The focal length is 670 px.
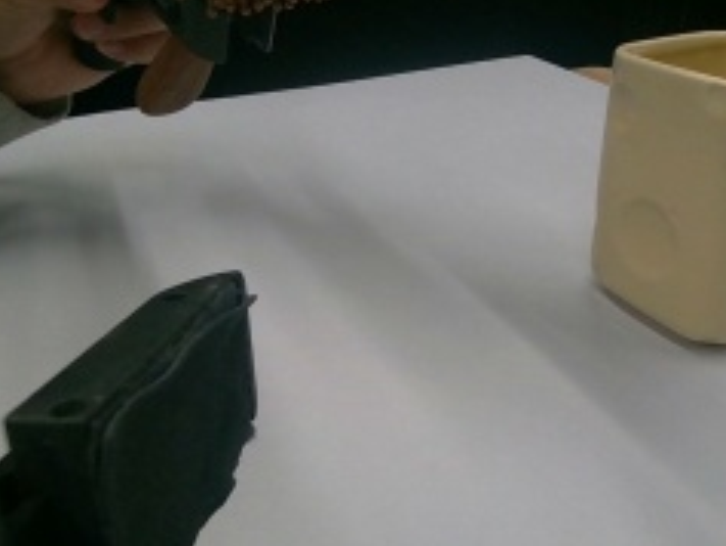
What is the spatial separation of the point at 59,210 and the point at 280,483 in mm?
257

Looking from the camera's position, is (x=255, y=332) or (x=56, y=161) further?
(x=56, y=161)

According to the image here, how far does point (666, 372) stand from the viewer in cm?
24.5

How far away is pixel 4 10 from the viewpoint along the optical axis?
0.316 meters

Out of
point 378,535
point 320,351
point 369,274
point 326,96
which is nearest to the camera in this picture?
point 378,535

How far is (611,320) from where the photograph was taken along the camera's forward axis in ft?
0.912

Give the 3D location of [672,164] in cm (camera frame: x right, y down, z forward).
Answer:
(11.3, -4.0, 22.9)

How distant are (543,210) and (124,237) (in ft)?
0.750

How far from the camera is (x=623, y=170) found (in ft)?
0.833

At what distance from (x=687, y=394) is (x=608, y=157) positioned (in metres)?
0.099

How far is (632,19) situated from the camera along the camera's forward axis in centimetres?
139.8

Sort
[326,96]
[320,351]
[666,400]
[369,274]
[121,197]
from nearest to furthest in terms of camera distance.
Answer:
[666,400] → [320,351] → [369,274] → [121,197] → [326,96]

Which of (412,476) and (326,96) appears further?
(326,96)

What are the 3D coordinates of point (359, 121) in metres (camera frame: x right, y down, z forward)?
(-0.001, -0.118, 0.521)

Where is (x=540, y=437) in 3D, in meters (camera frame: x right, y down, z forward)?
(0.062, 0.057, 0.225)

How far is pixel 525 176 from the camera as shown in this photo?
414 millimetres

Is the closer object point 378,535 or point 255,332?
point 378,535

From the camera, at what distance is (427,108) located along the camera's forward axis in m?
0.540

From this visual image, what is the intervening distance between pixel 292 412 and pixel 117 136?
1.108 ft

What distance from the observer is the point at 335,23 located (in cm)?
114.5

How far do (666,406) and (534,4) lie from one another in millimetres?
1284

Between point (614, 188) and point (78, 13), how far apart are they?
0.249 meters

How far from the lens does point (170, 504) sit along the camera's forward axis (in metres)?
0.076
